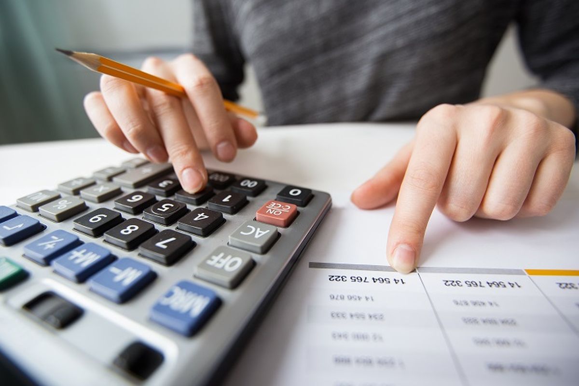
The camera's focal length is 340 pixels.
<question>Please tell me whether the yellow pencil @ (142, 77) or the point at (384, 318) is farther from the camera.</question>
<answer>The yellow pencil @ (142, 77) is the more distant one.</answer>
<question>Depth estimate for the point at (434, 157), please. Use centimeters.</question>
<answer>Looks like 20.1 cm.</answer>
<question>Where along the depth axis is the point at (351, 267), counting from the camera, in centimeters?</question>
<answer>That's 18.0 cm.</answer>
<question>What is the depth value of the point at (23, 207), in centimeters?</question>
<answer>The camera is 20.4 cm from the point at (23, 207).</answer>
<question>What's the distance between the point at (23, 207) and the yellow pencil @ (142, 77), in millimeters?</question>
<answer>Somewhere around 108 mm.</answer>
